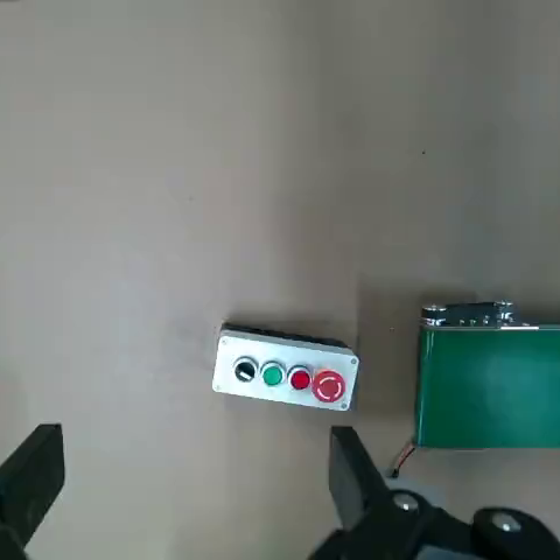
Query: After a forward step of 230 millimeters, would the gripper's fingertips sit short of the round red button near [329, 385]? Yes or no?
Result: Yes.
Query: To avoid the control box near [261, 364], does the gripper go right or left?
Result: Left.
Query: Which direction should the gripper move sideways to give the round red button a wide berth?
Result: Left.
